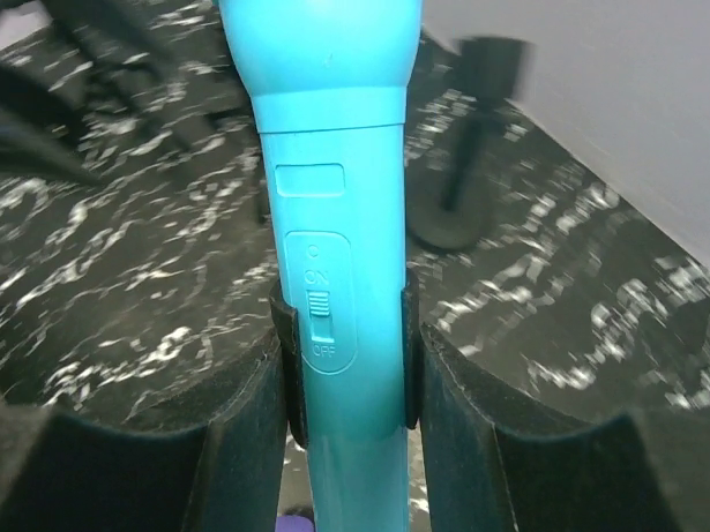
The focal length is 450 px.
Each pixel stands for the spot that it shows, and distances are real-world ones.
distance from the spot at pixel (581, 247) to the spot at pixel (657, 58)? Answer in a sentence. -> The straight-line distance between the spot at pixel (581, 247) and the spot at pixel (657, 58) is 8 inches.
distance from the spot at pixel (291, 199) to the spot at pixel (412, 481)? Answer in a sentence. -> The straight-line distance between the spot at pixel (291, 199) and the spot at pixel (412, 481) is 17 inches.
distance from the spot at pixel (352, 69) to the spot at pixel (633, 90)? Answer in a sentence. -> The straight-line distance between the spot at pixel (352, 69) and the spot at pixel (633, 90) is 19 inches.
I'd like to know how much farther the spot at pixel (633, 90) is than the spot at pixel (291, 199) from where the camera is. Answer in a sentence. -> How much farther the spot at pixel (633, 90) is than the spot at pixel (291, 199) from the camera: 14 inches.
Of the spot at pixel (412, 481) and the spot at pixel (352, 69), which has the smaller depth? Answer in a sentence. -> Comparing the spot at pixel (412, 481) and the spot at pixel (352, 69), the smaller distance from the camera belongs to the spot at pixel (352, 69).
